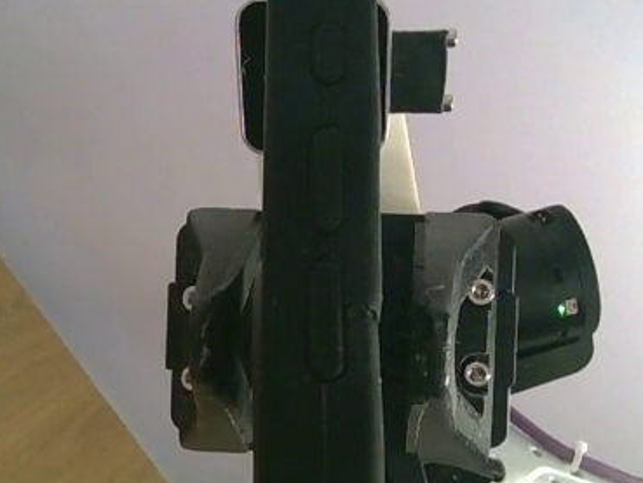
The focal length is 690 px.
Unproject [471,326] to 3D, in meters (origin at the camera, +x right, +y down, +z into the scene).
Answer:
(0.041, 0.024, 0.189)

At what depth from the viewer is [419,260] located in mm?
168

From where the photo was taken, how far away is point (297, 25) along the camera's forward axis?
2.80 inches

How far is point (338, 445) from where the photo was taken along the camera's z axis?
0.190ft

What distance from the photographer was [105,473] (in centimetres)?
61.7

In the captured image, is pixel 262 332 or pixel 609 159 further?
pixel 609 159

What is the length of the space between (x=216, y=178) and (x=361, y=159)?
66.0cm

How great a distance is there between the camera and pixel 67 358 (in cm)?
67.4

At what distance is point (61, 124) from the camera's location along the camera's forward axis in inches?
28.40

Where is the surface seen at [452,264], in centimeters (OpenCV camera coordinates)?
(3.2, 0.6, 16.8)

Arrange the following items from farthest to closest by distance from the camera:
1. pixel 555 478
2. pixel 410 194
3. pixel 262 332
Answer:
1. pixel 555 478
2. pixel 410 194
3. pixel 262 332

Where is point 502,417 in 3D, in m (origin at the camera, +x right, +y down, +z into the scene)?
(0.051, 0.050, 0.189)

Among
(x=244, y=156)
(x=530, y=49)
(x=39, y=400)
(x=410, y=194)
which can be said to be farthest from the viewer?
(x=244, y=156)

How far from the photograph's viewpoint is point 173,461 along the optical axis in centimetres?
76.8

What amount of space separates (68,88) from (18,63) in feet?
0.191

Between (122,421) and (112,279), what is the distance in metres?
0.164

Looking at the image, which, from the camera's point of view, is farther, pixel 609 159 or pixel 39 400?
pixel 609 159

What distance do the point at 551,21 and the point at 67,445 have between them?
23.23 inches

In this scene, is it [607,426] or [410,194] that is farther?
[607,426]

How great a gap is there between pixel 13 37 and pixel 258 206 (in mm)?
304

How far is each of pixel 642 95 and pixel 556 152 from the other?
91 mm

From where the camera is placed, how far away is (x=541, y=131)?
26.46 inches

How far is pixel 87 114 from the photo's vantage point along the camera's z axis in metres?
0.717
